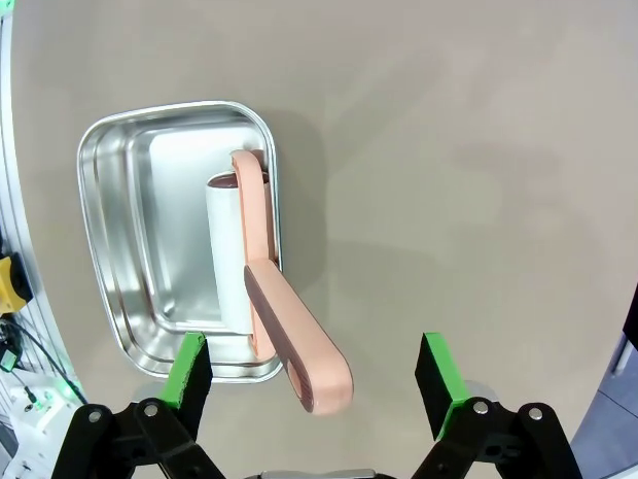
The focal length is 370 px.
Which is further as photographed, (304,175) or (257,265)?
(304,175)

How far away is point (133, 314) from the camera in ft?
0.848

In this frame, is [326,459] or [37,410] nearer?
[326,459]

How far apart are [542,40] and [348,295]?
0.824 feet

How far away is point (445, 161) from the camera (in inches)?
9.91

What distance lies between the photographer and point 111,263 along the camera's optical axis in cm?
23.5

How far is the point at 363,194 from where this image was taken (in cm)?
26.1

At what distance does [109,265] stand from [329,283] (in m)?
0.163

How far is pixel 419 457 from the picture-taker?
0.355m

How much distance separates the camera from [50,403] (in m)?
0.499

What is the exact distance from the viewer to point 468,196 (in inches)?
10.22

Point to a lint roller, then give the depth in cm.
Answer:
(250, 272), 19.5 cm

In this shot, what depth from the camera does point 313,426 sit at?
336 mm

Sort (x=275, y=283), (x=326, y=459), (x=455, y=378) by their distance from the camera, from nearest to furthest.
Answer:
(x=455, y=378) → (x=275, y=283) → (x=326, y=459)

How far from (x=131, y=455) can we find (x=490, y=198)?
0.269 metres

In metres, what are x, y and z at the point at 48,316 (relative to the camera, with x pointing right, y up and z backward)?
(-0.429, -0.120, -0.476)

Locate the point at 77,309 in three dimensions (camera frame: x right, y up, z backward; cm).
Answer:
(-22.7, -6.5, -29.7)

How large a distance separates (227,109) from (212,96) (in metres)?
0.050
